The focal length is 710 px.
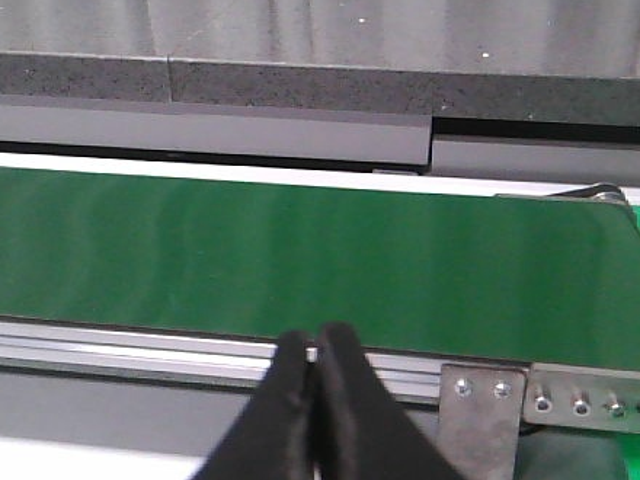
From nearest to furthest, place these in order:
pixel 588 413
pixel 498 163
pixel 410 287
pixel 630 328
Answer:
1. pixel 588 413
2. pixel 630 328
3. pixel 410 287
4. pixel 498 163

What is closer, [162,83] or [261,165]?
[162,83]

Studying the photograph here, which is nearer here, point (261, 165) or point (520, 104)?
point (520, 104)

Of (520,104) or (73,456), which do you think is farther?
(520,104)

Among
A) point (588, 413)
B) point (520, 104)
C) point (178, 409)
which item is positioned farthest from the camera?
point (520, 104)

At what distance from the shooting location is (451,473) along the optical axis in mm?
76

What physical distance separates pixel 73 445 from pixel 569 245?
0.271 metres

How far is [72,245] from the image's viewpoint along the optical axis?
0.380 meters

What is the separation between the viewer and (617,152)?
0.598 meters

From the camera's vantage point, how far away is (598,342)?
1.025 ft

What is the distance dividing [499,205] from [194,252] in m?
0.179

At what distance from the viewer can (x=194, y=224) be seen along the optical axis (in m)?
0.400

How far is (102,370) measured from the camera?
1.083 ft

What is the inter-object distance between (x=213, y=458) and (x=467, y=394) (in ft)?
0.795

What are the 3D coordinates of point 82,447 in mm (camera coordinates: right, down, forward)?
(-115, 100, 355)

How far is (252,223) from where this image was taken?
0.402 metres

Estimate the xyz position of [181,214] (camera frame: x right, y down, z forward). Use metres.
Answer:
(-0.080, -0.015, 0.410)

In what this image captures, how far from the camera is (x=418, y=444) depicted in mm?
81

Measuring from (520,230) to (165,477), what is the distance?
0.222m

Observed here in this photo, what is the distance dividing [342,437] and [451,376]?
0.757 feet

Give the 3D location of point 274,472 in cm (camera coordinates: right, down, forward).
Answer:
(-0.5, 2.4, 7.6)

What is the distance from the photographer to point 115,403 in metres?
0.381

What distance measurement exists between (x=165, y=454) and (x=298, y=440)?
0.290 meters
